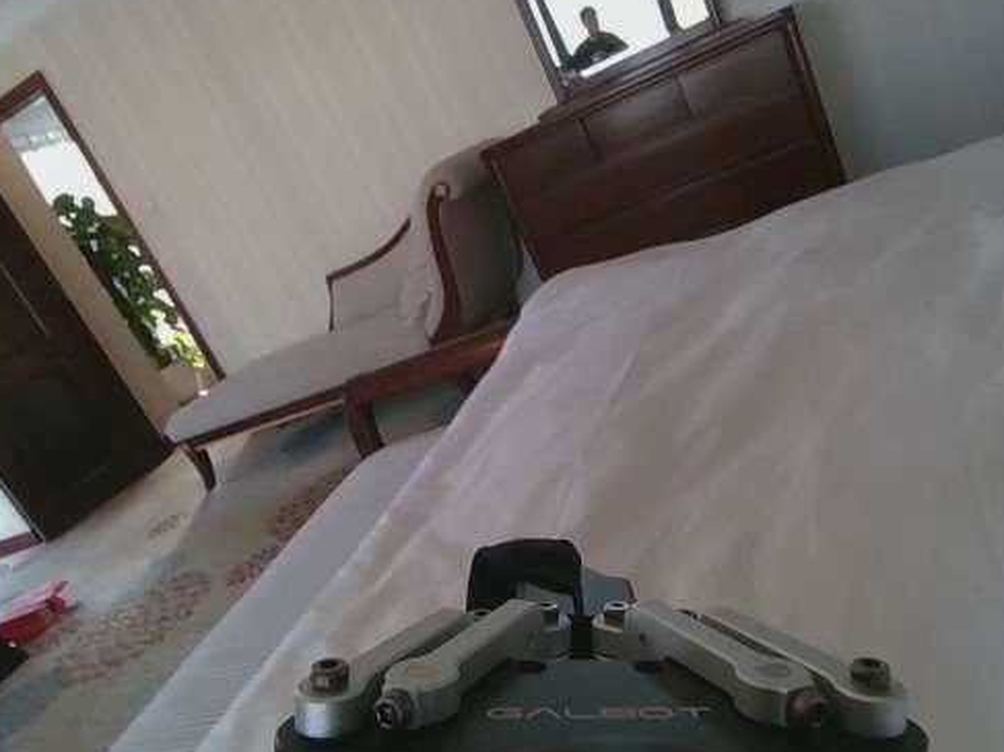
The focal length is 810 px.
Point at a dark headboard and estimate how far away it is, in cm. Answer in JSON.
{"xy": [701, 143], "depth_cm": 274.5}
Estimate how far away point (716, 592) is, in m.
0.528
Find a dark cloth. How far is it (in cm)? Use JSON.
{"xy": [596, 48], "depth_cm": 311.2}
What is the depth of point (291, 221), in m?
3.841
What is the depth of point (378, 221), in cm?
372.0
